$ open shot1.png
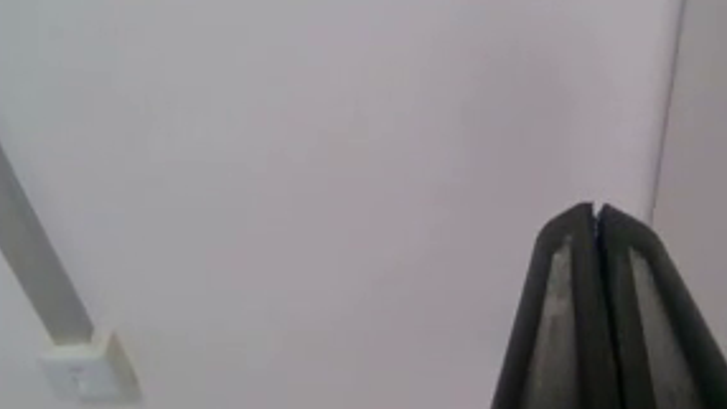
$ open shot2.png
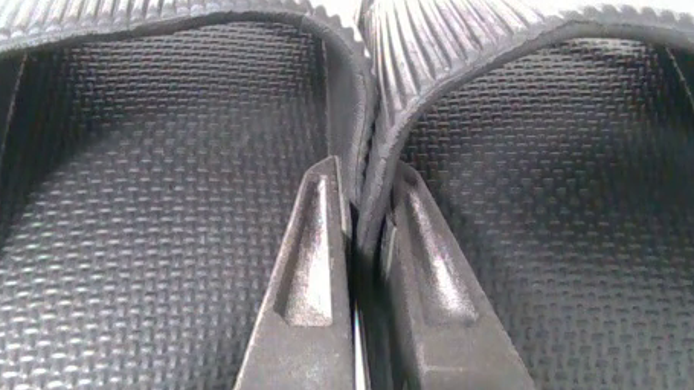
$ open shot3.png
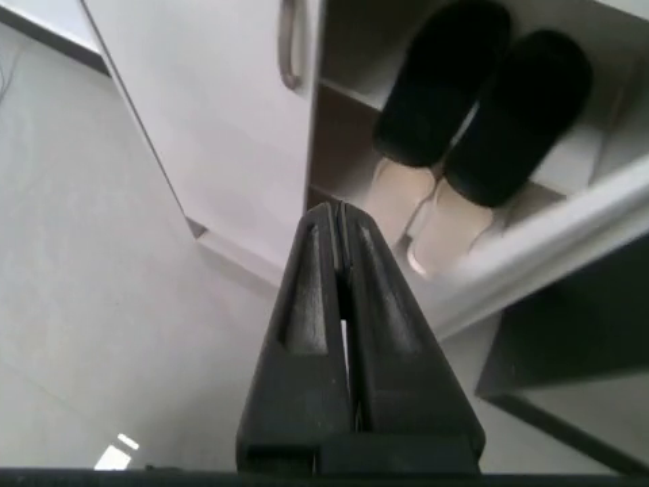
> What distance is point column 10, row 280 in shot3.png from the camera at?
About 1.026 m.
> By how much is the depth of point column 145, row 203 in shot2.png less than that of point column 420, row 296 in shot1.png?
0.766 m.
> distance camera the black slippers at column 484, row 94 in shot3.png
About 0.499 m.
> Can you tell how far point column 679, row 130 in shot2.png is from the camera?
About 0.152 m.
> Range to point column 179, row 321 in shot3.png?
About 0.998 m.
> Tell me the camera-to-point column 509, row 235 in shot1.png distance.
About 0.830 m.
